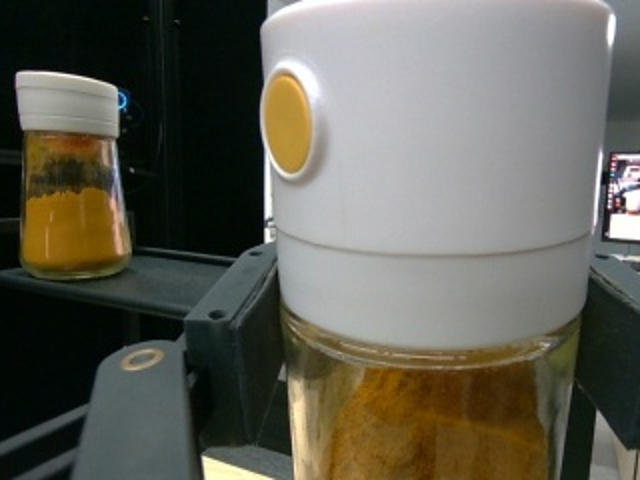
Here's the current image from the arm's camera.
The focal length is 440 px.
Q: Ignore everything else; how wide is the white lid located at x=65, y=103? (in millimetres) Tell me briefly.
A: The white lid located at x=65, y=103 is roughly 36 mm across.
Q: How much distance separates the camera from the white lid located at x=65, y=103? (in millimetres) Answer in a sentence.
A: The white lid located at x=65, y=103 is at a depth of 279 mm.
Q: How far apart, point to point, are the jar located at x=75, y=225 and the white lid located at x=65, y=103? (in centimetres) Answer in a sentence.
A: The Euclidean distance from the jar located at x=75, y=225 to the white lid located at x=65, y=103 measures 7.9 cm.
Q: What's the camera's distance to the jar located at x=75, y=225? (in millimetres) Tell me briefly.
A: The jar located at x=75, y=225 sits 287 mm from the camera.
